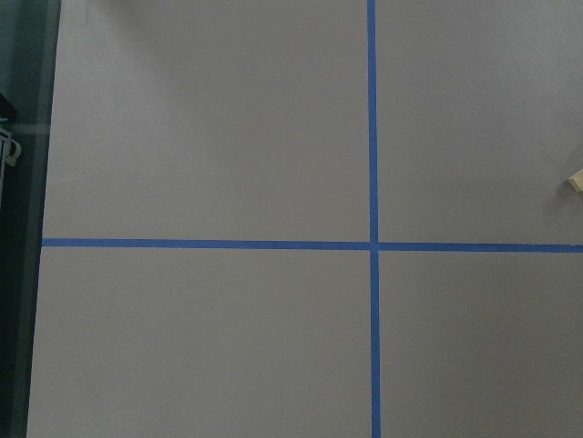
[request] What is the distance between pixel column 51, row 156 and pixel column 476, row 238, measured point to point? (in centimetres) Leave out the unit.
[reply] 52
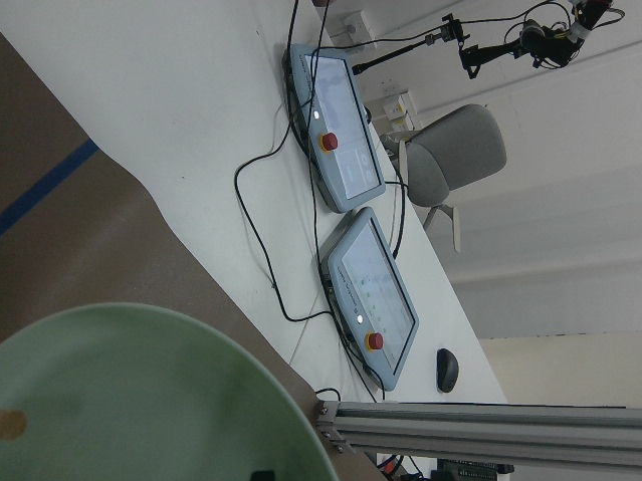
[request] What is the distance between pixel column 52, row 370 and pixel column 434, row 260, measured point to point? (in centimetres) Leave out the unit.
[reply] 113
